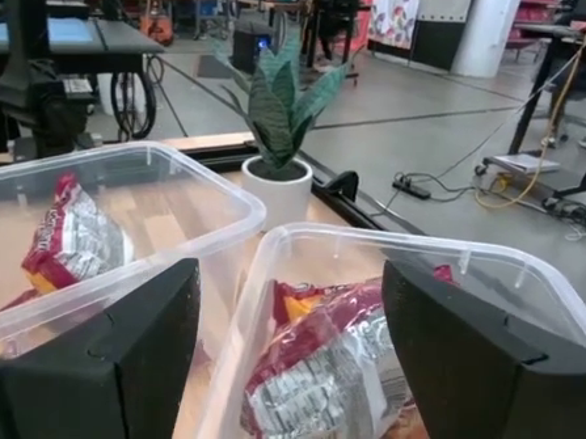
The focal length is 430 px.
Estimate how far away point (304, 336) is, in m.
0.199
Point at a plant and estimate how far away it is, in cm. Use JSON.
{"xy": [283, 110], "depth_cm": 50.6}
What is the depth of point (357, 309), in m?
0.208
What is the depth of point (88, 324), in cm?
7.0
